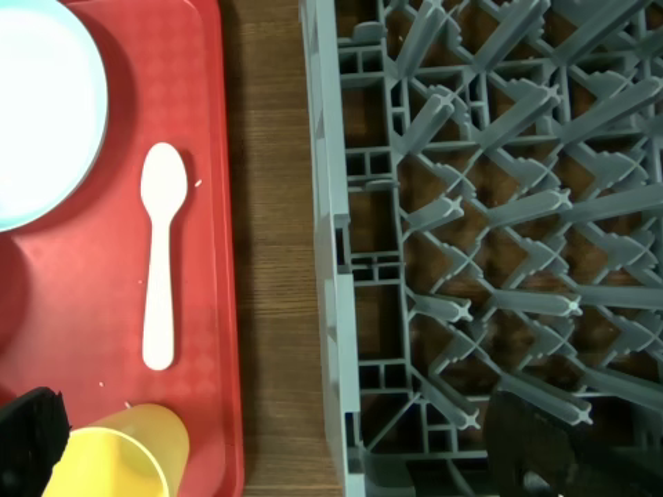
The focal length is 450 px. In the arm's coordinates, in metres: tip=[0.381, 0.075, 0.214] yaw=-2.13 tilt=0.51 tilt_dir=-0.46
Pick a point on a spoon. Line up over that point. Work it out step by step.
Spoon: at (163, 174)
Going straight down, the gripper lands at: (290, 320)
Gap right in the image: about -0.090 m
Gap up in the image: about 0.103 m
Image right, in the arm's axes = (cos(yaw), sin(yaw)) = (cos(-2.13), sin(-2.13)) = (-0.531, -0.848)
Image up, in the arm's axes = (-sin(yaw), cos(yaw)) = (0.848, -0.531)
Move = gap right * image right + gap up * image up = -0.090 * (-0.531, -0.848) + 0.103 * (0.848, -0.531) = (0.135, 0.022) m
New position = tip + move = (0.381, 0.075) + (0.135, 0.022) = (0.516, 0.097) m
Distance to move = sqrt(0.135^2 + 0.022^2) = 0.137 m
Lined up before moving (within 0.02 m)? 0.137 >= 0.02, so no
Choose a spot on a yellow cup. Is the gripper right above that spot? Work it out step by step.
Yellow cup: at (125, 460)
Going straight down, the gripper lands at: (290, 320)
Gap right in the image: about -0.115 m
Gap up in the image: about -0.098 m
Image right, in the arm's axes = (cos(yaw), sin(yaw)) = (cos(-2.13), sin(-2.13)) = (-0.531, -0.848)
Image up, in the arm's axes = (-sin(yaw), cos(yaw)) = (0.848, -0.531)
Move = gap right * image right + gap up * image up = -0.115 * (-0.531, -0.848) + (-0.098) * (0.848, -0.531) = (-0.022, 0.150) m
New position = tip + move = (0.381, 0.075) + (-0.022, 0.150) = (0.359, 0.225) m
Distance to move = sqrt((-0.022)^2 + 0.150^2) = 0.152 m
Lined up (within 0.02 m)? 0.152 >= 0.02, so no
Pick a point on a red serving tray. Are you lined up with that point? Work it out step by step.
Red serving tray: at (53, 338)
Going straight down, the gripper lands at: (290, 320)
Gap right in the image: about -0.175 m
Gap up in the image: about -0.016 m
Image right, in the arm's axes = (cos(yaw), sin(yaw)) = (cos(-2.13), sin(-2.13)) = (-0.531, -0.848)
Image up, in the arm's axes = (-sin(yaw), cos(yaw)) = (0.848, -0.531)
Move = gap right * image right + gap up * image up = -0.175 * (-0.531, -0.848) + (-0.016) * (0.848, -0.531) = (0.079, 0.157) m
New position = tip + move = (0.381, 0.075) + (0.079, 0.157) = (0.460, 0.232) m
Distance to move = sqrt(0.079^2 + 0.157^2) = 0.176 m
Lined up (within 0.02 m)? 0.176 >= 0.02, so no
